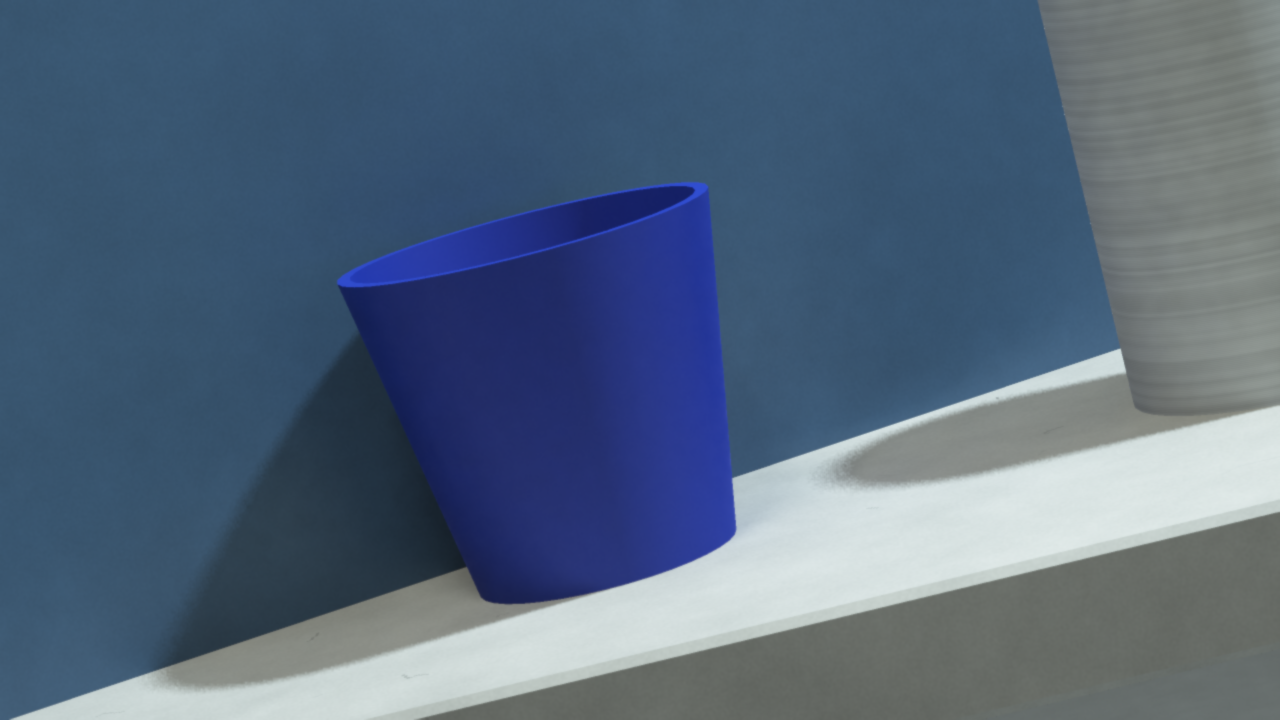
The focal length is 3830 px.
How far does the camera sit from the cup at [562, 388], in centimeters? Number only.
83.1
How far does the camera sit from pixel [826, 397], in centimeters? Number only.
94.6
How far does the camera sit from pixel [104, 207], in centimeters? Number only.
87.5
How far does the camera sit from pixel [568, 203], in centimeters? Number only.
90.2
